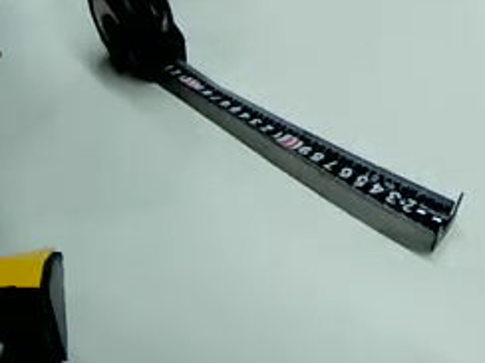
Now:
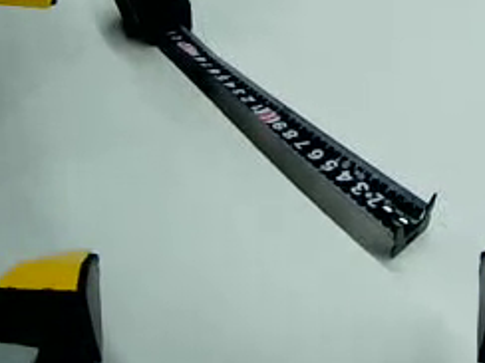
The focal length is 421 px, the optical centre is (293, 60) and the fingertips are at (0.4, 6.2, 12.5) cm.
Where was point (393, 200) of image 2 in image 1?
[425, 203]
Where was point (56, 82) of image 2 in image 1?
[52, 125]
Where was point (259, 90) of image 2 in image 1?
[275, 118]
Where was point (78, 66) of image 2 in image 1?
[73, 107]
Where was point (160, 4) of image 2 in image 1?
[153, 40]
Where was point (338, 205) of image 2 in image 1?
[374, 213]
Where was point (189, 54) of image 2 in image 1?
[194, 88]
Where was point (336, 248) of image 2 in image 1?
[374, 251]
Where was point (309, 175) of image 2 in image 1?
[342, 191]
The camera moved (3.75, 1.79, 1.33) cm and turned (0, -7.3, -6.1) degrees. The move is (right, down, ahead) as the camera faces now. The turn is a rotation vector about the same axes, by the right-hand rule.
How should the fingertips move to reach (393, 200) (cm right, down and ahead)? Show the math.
In image 1: (425, 203)
Lens distortion: noticeable, but triangulation still works here
With the camera's turn undone = (425, 203) rotated by (0, 7.3, 6.1) degrees = (469, 227)
Parallax in x = 469 − 393 = 76 px
Pixels from centre = 469 − 293 = 176 px
Depth = (focal length × move right − pixels from centre × move ahead) / parallax = (421 × 3.75 − 176 × 1.33) / 76 = (1578.75 − 234.08) / 76 = 1344.67 / 76 = 17.7 cm
Right of the camera ≈ 4.5 cm
Down from the camera ≈ 6.3 cm
From the fingertips = (right, down, depth) − fingertips = (4.5, 6.3, 17.7) − (0.4, 6.2, 12.5) = (4.1, 0.1, 5.2) cm
Between the fingers? no
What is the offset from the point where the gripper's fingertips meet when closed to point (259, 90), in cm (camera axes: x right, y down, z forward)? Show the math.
In image 1: (275, 118)
Lens distortion: small
With the camera's turn undone = (275, 118) rotated by (0, 7.3, 6.1) degrees = (323, 119)
Parallax in x = 323 − 259 = 64 px
Pixels from centre = 323 − 293 = 30 px
Depth = (focal length × move right − pixels from centre × move ahead) / parallax = (421 × 3.75 − 30 × 1.33) / 64 = (1578.75 − 39.9) / 64 = 1538.85 / 64 = 24.0 cm
Right of the camera = (x − centre x) × depth / focal length = (259 − 293) × 24.0 / 421 = -1.9 cm
Down from the camera = (y − centre y) × depth / focal length = (90 − 60) × 24.0 / 421 = 1.7 cm
From the fingertips = (right, down, depth) − fingertips = (-1.9, 1.7, 24.0) − (0.4, 6.2, 12.5) = (-2.3, -4.5, 11.5) cm
Between the fingers? no
